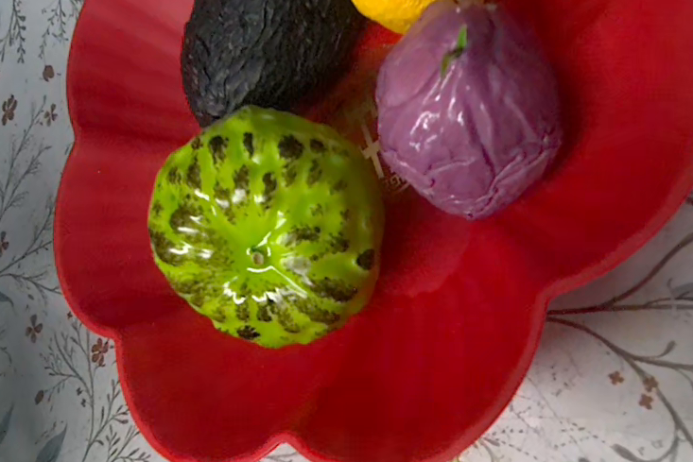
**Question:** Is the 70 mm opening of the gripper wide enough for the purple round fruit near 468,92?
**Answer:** Yes

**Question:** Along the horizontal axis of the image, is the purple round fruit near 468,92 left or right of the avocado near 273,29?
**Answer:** Right

